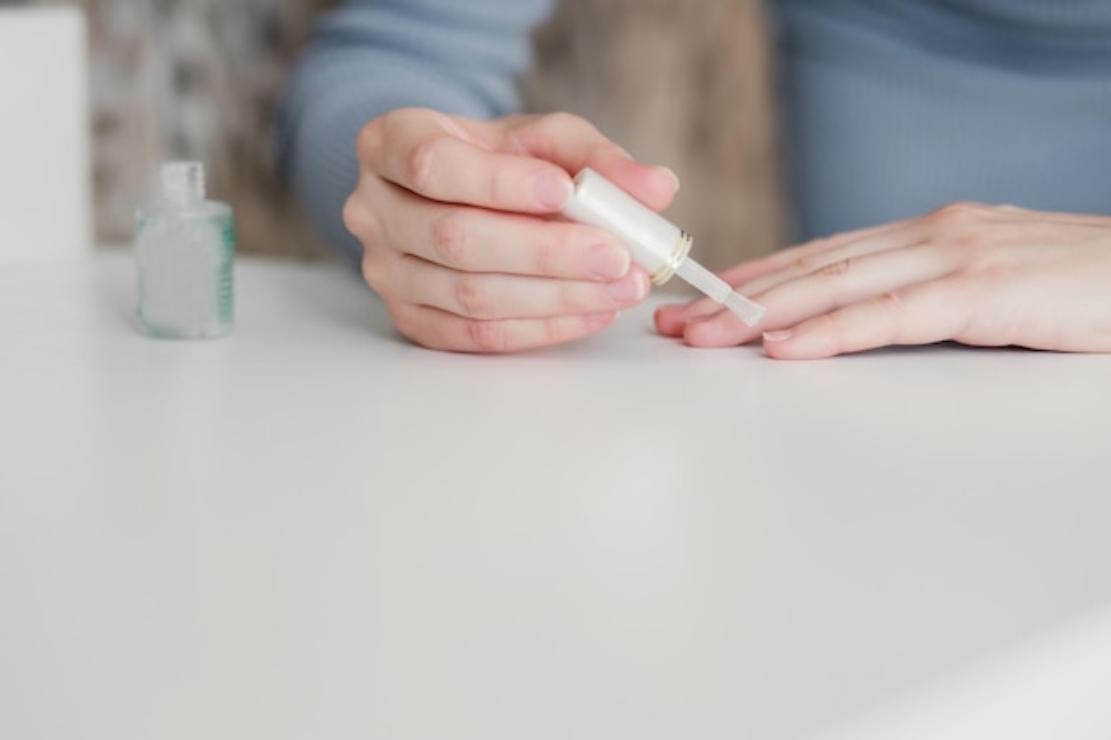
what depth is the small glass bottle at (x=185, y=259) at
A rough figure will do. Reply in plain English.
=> It's about 28 inches away.
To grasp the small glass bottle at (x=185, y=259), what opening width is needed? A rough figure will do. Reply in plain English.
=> 1 inch, roughly.
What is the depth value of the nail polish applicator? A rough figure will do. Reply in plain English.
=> The depth is 26 inches.
